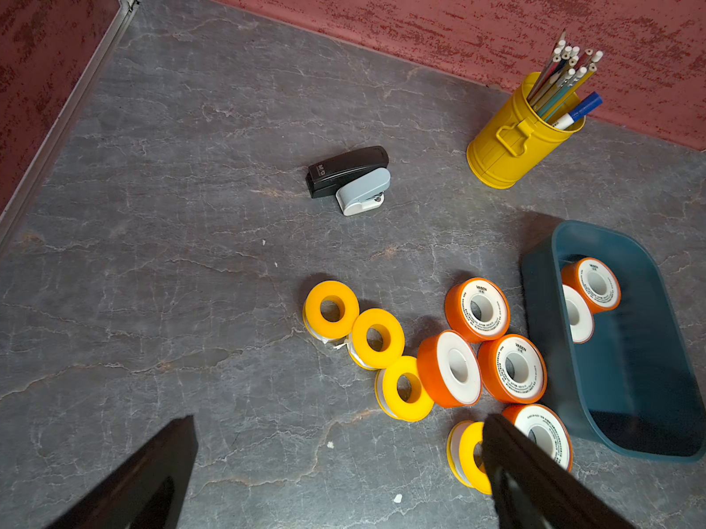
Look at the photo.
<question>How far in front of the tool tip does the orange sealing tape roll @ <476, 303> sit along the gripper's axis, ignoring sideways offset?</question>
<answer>253 millimeters ahead.</answer>
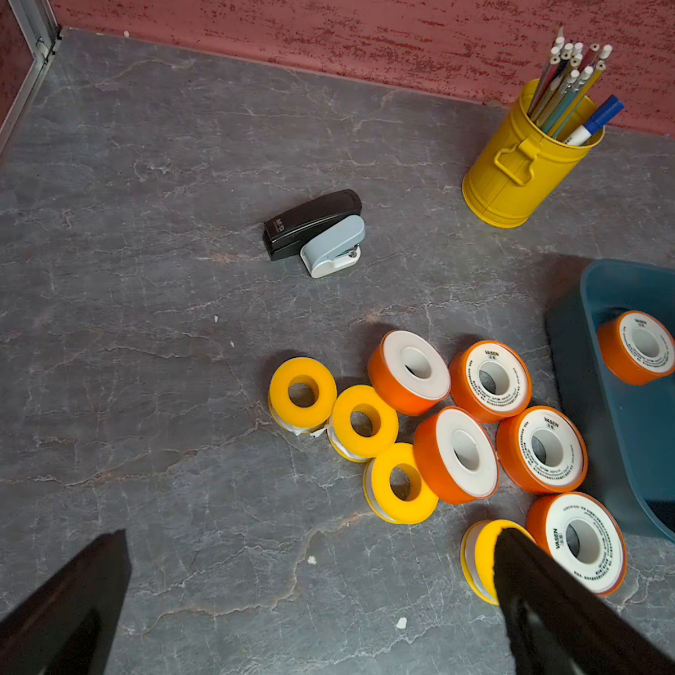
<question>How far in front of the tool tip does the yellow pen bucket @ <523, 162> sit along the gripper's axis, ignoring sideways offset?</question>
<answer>361 millimeters ahead.</answer>
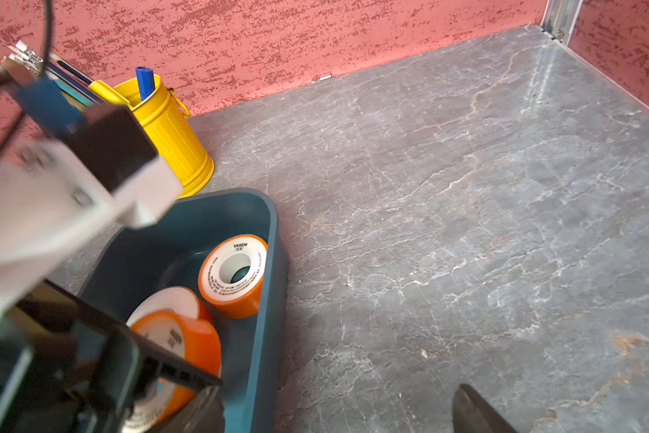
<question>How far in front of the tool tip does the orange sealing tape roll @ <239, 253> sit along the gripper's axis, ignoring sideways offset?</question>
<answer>176 millimeters ahead.</answer>
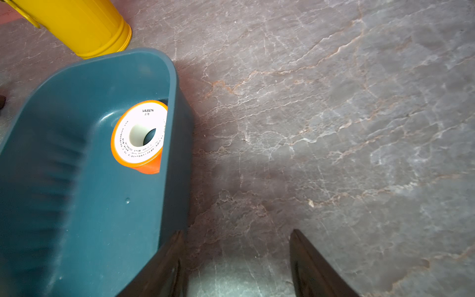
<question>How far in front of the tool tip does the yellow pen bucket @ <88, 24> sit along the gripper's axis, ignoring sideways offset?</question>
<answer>204 millimeters ahead.</answer>
